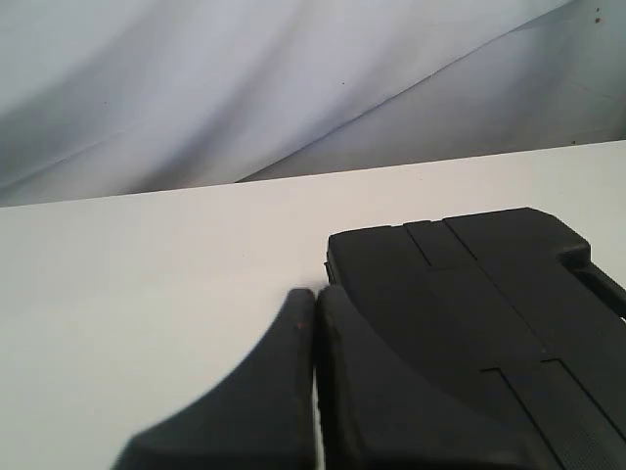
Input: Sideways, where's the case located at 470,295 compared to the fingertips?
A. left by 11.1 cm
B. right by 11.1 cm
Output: B
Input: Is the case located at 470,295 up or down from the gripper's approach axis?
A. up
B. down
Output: B
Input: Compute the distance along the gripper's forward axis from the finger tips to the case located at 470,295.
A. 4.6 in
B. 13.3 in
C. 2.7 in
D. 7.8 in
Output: D
